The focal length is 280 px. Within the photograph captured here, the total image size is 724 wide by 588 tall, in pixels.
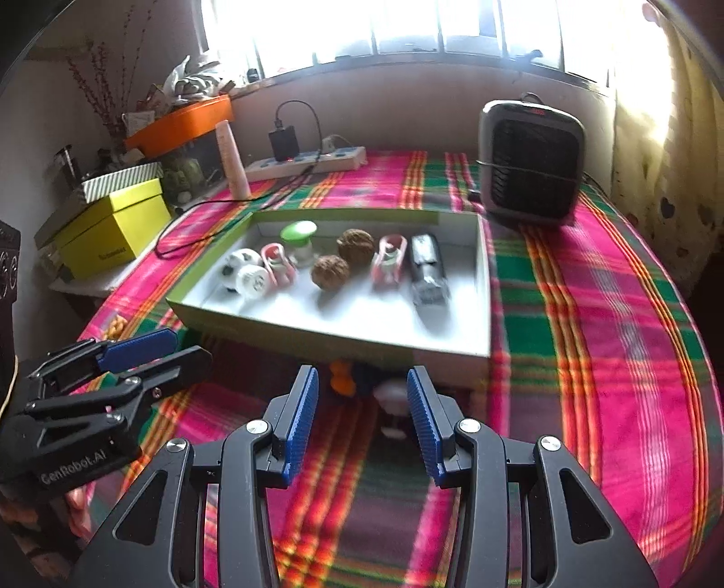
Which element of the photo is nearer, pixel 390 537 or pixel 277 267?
pixel 390 537

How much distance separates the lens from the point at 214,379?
0.180 metres

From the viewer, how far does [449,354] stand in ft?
0.433

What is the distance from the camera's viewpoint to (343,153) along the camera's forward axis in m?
0.439

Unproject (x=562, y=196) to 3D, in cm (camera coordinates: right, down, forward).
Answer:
(20.8, -11.0, 21.5)

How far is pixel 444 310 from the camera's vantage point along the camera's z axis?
193 mm

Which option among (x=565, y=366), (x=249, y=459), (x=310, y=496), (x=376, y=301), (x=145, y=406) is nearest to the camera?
(x=249, y=459)

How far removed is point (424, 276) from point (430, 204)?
0.157 metres

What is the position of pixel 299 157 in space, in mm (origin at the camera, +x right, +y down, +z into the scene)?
(-118, -287, 483)

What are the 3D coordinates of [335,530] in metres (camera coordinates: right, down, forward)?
(-0.012, 0.113, 0.104)

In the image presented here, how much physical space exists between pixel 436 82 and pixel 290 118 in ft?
1.113

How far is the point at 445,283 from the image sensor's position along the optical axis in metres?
0.186

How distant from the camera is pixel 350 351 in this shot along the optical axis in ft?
0.509

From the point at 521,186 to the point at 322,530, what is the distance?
0.325 metres

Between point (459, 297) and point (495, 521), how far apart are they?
172mm

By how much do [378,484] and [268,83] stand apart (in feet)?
2.455

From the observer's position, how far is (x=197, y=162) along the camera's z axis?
0.490 meters

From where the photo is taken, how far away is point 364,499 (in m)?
0.116

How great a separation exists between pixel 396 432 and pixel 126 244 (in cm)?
50.0

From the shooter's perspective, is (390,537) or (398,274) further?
(398,274)

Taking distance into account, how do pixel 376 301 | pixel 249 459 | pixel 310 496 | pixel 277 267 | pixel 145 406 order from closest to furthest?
1. pixel 249 459
2. pixel 145 406
3. pixel 310 496
4. pixel 376 301
5. pixel 277 267

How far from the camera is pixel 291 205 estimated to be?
0.365 metres

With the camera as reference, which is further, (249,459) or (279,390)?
(279,390)
